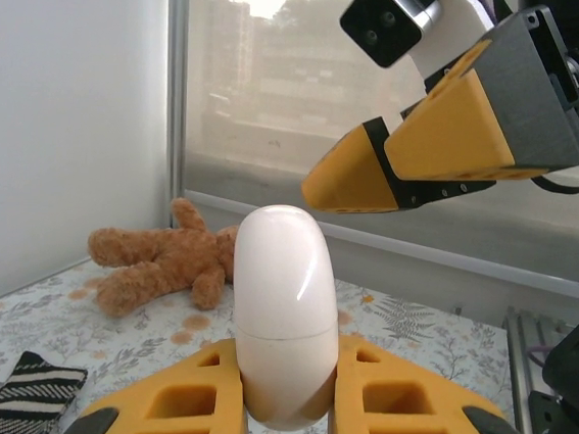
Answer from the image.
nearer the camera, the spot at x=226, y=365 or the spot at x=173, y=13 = spot at x=226, y=365
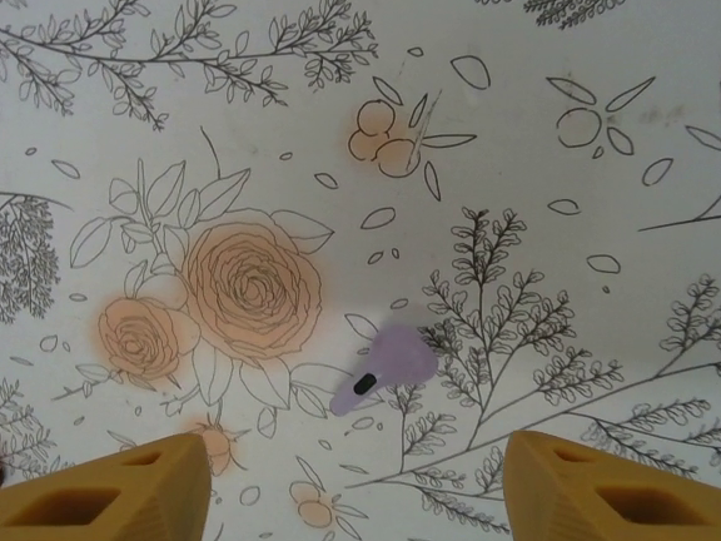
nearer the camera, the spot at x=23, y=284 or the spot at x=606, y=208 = spot at x=606, y=208
